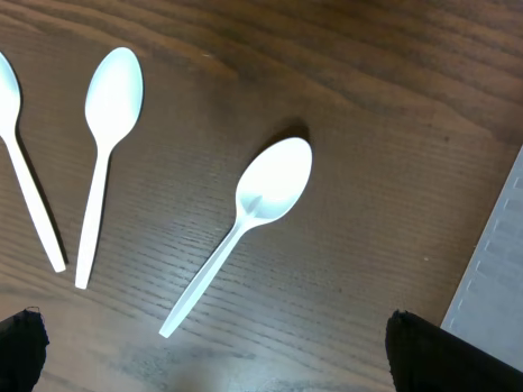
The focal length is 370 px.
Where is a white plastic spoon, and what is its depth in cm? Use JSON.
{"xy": [274, 179], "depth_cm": 22.8}
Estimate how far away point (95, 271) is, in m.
0.264
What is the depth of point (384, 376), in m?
0.253
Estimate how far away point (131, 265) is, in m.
0.260
